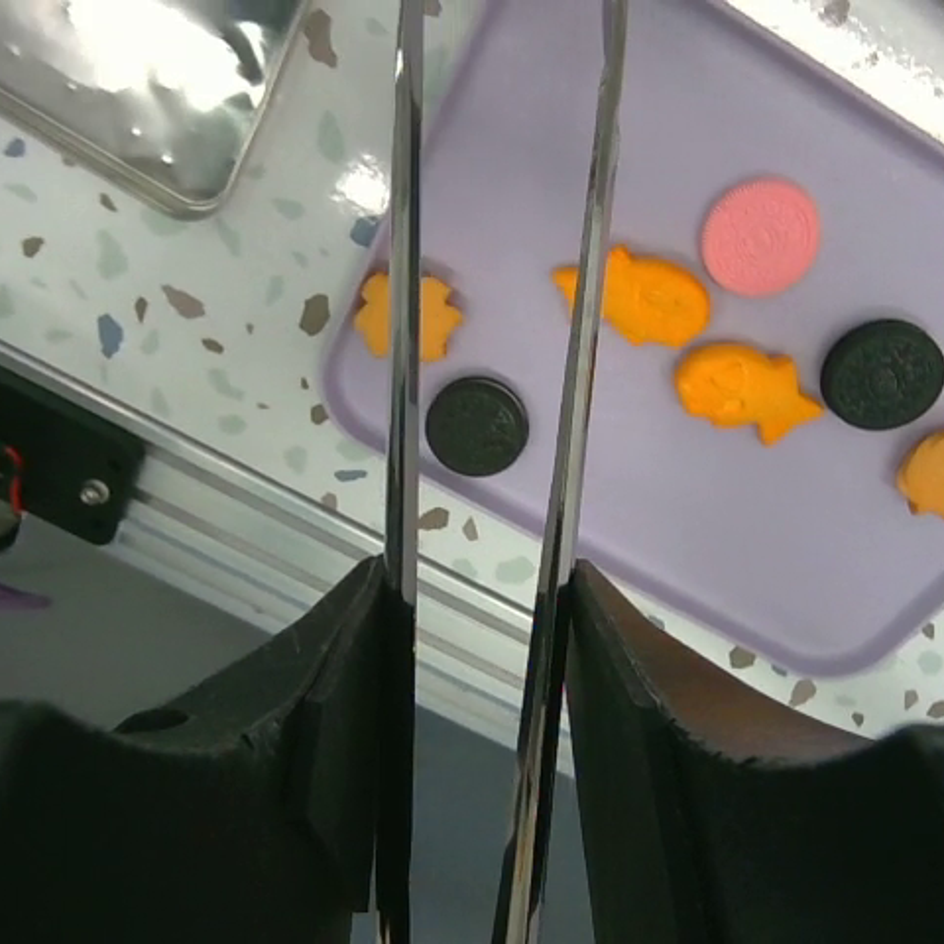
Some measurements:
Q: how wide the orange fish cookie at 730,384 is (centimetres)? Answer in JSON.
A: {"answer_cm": 3.1}
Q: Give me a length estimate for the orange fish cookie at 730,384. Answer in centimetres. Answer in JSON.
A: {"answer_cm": 6.4}
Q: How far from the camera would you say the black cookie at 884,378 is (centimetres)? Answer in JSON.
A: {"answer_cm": 31.1}
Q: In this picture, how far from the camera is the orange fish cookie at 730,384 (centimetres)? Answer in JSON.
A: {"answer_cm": 31.6}
